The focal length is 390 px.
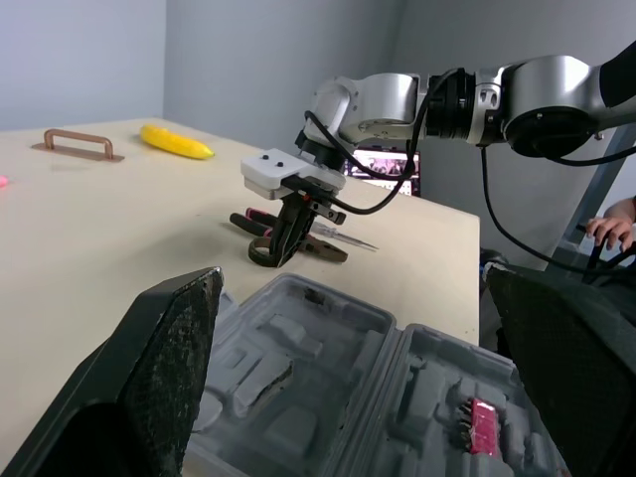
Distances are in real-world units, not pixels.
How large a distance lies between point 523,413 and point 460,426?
0.05 metres

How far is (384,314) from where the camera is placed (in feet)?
1.11

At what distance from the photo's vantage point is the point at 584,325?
6.6 cm

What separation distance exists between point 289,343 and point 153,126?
574 mm

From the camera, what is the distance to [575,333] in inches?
2.69

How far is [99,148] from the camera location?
64.8 cm

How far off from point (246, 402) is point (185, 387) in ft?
0.58

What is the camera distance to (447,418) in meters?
0.26

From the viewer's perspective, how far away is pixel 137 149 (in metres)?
0.69

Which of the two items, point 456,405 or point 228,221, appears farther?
point 228,221

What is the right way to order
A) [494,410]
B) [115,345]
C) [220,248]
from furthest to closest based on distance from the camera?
[220,248], [494,410], [115,345]

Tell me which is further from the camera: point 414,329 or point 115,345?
point 414,329

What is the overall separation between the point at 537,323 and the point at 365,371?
8.34 inches

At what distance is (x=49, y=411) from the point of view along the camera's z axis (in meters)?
0.06

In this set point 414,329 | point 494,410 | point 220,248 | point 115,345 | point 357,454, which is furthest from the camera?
point 220,248

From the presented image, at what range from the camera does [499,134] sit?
13.84 inches

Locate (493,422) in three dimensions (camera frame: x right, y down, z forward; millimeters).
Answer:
(111, 120, 254)

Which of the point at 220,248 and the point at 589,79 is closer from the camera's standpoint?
the point at 589,79

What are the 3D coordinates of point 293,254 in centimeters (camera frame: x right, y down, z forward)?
(-3.2, 1.8, 43.4)

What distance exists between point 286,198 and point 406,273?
168 millimetres

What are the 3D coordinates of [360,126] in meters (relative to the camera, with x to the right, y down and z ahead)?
(0.036, -0.108, 0.377)

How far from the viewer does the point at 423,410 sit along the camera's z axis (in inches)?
10.22

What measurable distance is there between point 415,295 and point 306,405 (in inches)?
8.16
